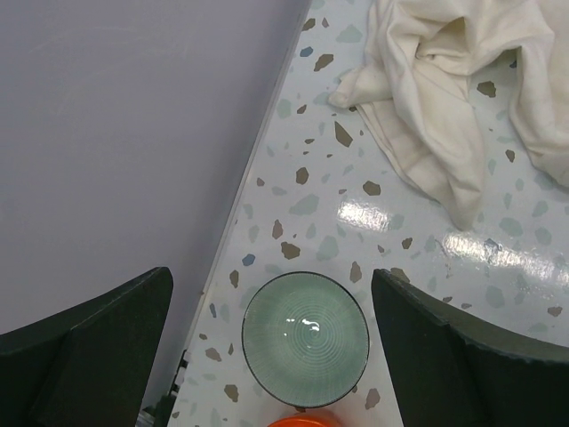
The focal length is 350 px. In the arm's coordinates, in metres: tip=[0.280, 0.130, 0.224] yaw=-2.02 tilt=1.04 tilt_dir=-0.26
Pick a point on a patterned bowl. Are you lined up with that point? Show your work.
Patterned bowl: at (305, 337)
Spot straight below the gripper: (343, 274)
Gap right in the picture ≈ -0.037 m
Gap up in the picture ≈ -0.061 m
Picture right, in the arm's axes = (cos(yaw), sin(yaw)) = (cos(-2.02), sin(-2.02)) = (-0.434, -0.901)
Picture up, in the arm's axes = (-sin(yaw), cos(yaw)) = (0.901, -0.434)
Move = gap right * picture right + gap up * picture up = -0.037 * (-0.434, -0.901) + (-0.061) * (0.901, -0.434) = (-0.039, 0.060) m
New position = tip + move = (0.280, 0.130) + (-0.039, 0.060) = (0.241, 0.190) m
Distance to move = sqrt((-0.039)^2 + 0.060^2) = 0.072 m
Lined up (within 0.02 m)? 0.072 >= 0.02, so no
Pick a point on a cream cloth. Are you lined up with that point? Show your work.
Cream cloth: at (425, 46)
Spot straight below the gripper: (343, 274)
Gap right in the picture ≈ 0.090 m
Gap up in the picture ≈ 0.216 m
Picture right, in the arm's axes = (cos(yaw), sin(yaw)) = (cos(-2.02), sin(-2.02)) = (-0.434, -0.901)
Picture up, in the arm's axes = (-sin(yaw), cos(yaw)) = (0.901, -0.434)
Move = gap right * picture right + gap up * picture up = 0.090 * (-0.434, -0.901) + 0.216 * (0.901, -0.434) = (0.156, -0.175) m
New position = tip + move = (0.280, 0.130) + (0.156, -0.175) = (0.436, -0.045) m
Distance to move = sqrt(0.156^2 + (-0.175)^2) = 0.234 m
Lined up (within 0.02 m)? 0.234 >= 0.02, so no
